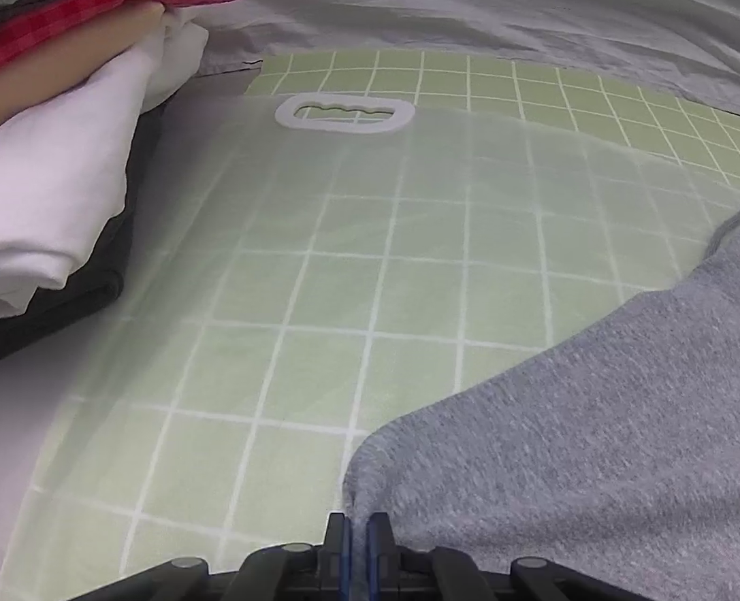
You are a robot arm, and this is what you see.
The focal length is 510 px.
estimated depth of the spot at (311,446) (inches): 7.2
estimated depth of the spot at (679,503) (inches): 5.4
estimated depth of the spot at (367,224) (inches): 10.3
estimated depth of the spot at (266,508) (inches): 6.5
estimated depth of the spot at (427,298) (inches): 8.9
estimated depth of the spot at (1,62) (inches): 6.6
